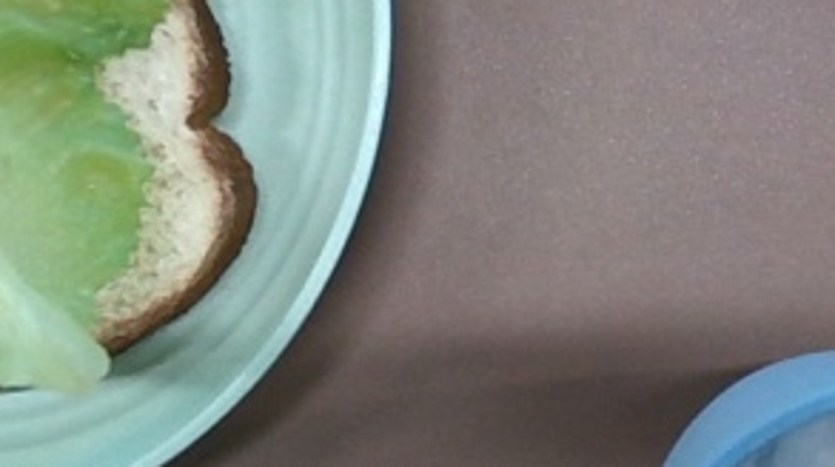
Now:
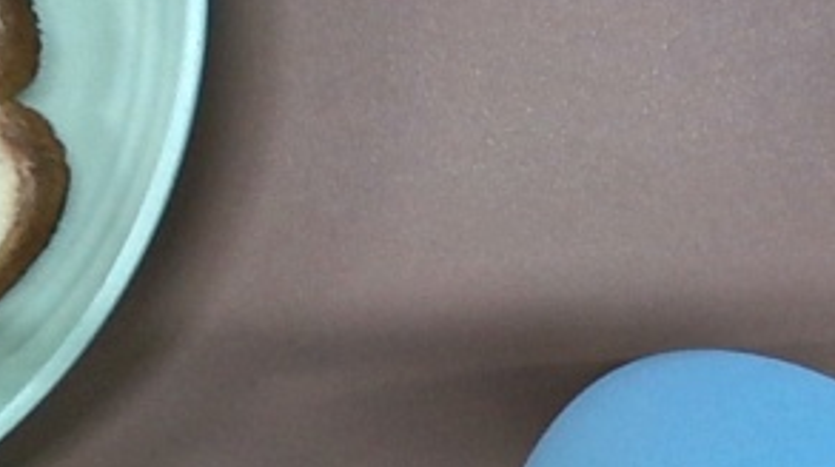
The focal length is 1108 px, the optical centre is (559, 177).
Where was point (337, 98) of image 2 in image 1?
[494, 121]
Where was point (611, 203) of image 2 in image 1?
[742, 214]
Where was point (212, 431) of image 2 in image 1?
[384, 420]
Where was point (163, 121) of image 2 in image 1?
[349, 143]
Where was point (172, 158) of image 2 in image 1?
[362, 176]
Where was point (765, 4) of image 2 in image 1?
out of view
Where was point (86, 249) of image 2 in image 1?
[277, 257]
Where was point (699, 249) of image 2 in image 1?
[823, 255]
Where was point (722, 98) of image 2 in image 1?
out of view
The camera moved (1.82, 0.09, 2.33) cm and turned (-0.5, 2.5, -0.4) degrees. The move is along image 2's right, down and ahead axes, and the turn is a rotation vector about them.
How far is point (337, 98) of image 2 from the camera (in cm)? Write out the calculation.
Match in image 1: (494, 121)
Lens distortion: small
Corrected for the turn = (494, 121) rotated by (0.5, -2.5, 0.4) degrees = (446, 110)
Disparity in x = 446 - 337 = 109 px
Pixels from centre = 446 - 559 = -113 px
Depth = (focal length · move right - pixels from centre · move ahead) / disparity = (1108 · 1.82 - (-113) · 2.33) / 109 = (2016.56 - (-263.29)) / 109 = 2279.85 / 109 = 20.9 cm
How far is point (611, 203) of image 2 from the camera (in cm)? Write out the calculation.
Match in image 1: (742, 214)
Lens distortion: small
Corrected for the turn = (742, 214) rotated by (0.5, -2.5, 0.4) degrees = (692, 205)
Disparity in x = 692 - 611 = 81 px
Pixels from centre = 692 - 559 = 133 px
Depth = (focal length · move right - pixels from centre · move ahead) / disparity = (1108 · 1.82 - 133 · 2.33) / 81 = (2016.56 - 309.89) / 81 = 1706.67 / 81 = 21.1 cm
